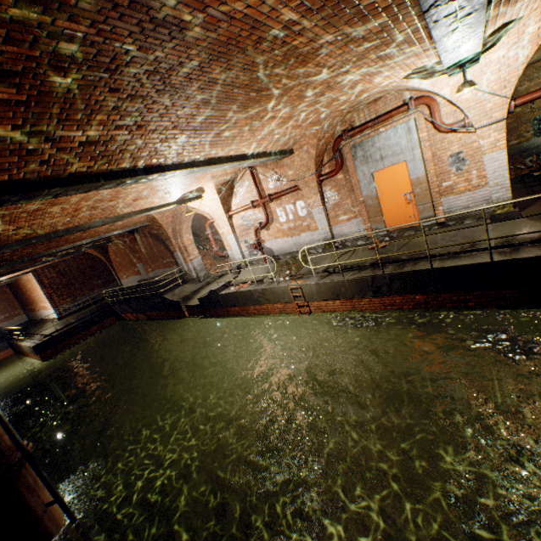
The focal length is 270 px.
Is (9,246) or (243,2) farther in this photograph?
(9,246)

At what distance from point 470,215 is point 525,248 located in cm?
196

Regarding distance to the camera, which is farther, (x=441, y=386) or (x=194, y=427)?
(x=194, y=427)

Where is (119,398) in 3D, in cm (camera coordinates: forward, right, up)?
(1760, -979, -829)

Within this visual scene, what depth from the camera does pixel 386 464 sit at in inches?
313

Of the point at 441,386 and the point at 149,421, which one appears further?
the point at 149,421

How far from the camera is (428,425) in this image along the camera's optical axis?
8.25 meters

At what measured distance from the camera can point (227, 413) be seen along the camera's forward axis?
12.5 meters

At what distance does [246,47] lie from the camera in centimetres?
305

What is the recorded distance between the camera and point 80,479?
1195 cm

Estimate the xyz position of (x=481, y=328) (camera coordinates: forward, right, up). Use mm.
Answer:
(7137, 5545, -1510)

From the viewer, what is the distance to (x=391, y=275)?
7.84 meters

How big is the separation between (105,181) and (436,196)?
872 cm

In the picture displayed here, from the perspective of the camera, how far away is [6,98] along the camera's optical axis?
245 centimetres

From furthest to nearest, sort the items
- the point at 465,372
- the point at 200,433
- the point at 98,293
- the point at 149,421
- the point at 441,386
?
1. the point at 98,293
2. the point at 149,421
3. the point at 200,433
4. the point at 441,386
5. the point at 465,372

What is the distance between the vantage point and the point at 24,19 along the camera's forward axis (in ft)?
6.05

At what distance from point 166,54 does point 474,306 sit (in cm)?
824

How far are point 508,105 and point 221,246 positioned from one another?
17935mm

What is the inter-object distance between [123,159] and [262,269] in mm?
8983

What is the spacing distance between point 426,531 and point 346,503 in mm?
1989

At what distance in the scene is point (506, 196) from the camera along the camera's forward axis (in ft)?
24.3

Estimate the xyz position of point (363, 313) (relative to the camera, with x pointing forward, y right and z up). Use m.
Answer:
(8.72, 2.97, -1.38)

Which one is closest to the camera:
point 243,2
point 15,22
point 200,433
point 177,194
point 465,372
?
point 15,22
